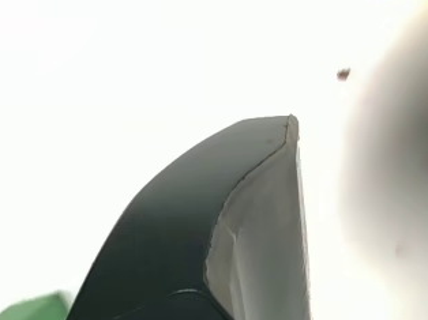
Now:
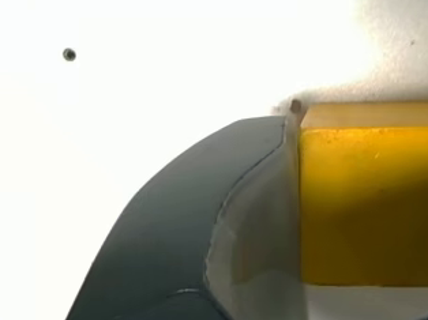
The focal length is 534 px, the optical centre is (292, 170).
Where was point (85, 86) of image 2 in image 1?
out of view
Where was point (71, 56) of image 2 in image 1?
out of view
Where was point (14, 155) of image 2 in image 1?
out of view
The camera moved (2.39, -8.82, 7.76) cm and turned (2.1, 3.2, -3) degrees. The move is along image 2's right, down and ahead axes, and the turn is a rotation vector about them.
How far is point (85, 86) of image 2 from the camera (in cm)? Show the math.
Same point in image 1: out of view, so can't triangulate
Depth ≈ 16.7 cm
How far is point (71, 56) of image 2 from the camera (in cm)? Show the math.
Same point in image 1: out of view, so can't triangulate
Depth ≈ 16.5 cm
